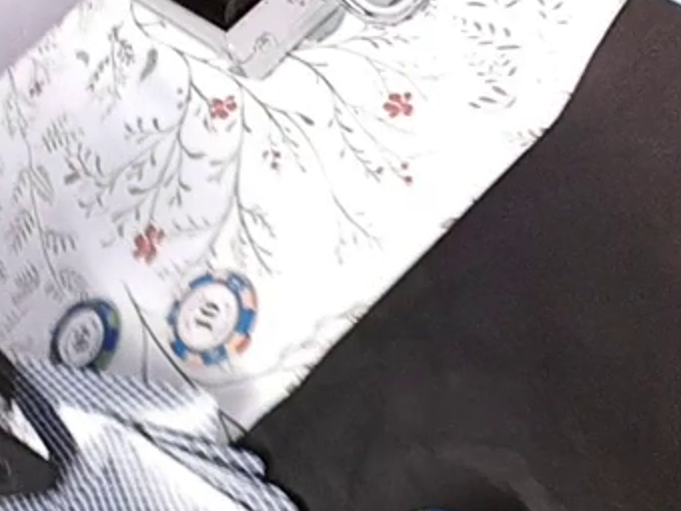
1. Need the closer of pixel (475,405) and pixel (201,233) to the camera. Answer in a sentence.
Of pixel (475,405) and pixel (201,233), the one in front from the camera's view is pixel (475,405).
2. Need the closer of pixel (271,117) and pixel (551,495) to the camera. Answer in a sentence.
Of pixel (271,117) and pixel (551,495), the one in front from the camera's view is pixel (551,495).
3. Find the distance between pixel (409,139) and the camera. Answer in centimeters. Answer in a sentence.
The camera sees pixel (409,139) at a depth of 27.1 centimetres.
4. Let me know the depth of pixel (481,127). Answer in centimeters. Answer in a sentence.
Pixel (481,127) lies at roughly 26.1 centimetres from the camera.
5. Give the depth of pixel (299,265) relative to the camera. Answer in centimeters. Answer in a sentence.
The range from the camera to pixel (299,265) is 26.3 centimetres.
